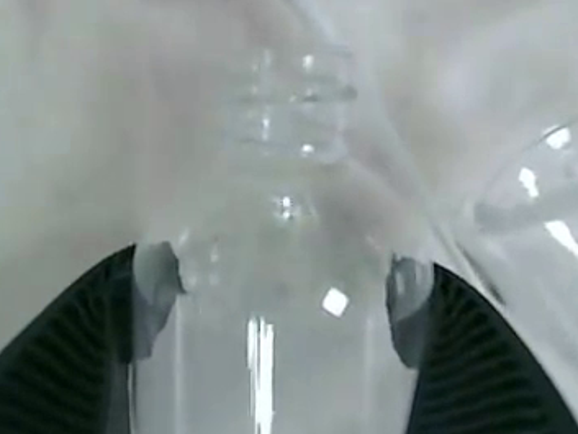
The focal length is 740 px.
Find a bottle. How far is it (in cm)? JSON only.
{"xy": [280, 382], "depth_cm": 14.4}
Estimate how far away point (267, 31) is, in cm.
14.7
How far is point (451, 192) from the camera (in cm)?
14.7
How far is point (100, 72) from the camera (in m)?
0.148
